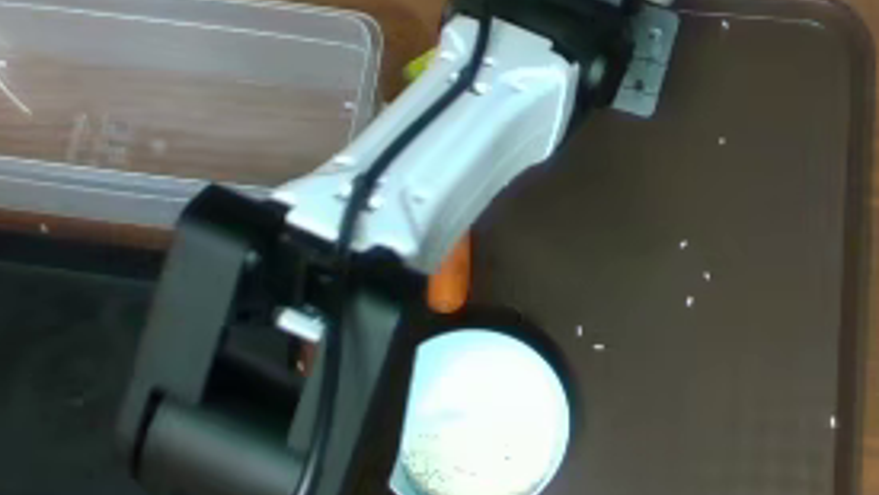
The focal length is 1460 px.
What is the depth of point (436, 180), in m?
0.572
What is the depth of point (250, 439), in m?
0.535
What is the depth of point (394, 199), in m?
0.556
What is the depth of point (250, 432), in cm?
53.6
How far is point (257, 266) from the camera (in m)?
0.546
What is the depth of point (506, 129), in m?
0.618
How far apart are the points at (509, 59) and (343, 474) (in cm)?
21.0
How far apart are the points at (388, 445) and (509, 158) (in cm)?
14.6
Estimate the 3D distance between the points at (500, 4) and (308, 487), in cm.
25.2
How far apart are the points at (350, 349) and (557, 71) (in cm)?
19.0
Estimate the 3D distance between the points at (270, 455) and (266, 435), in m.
0.008
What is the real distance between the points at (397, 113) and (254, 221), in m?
0.095
